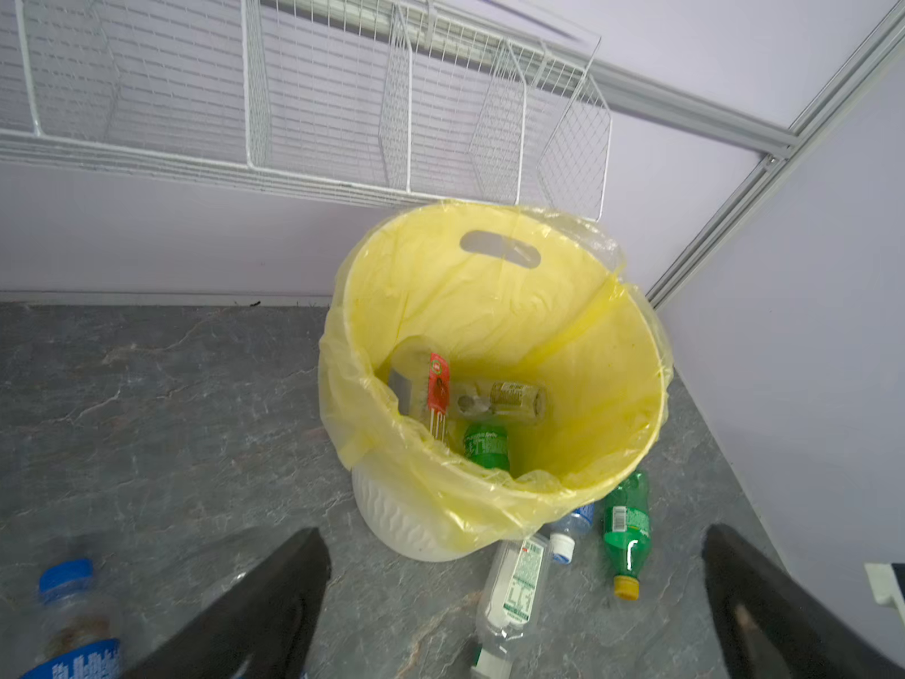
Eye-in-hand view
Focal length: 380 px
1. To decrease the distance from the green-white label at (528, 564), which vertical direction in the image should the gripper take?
down
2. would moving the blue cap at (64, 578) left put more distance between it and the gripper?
yes
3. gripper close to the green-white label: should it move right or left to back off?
left
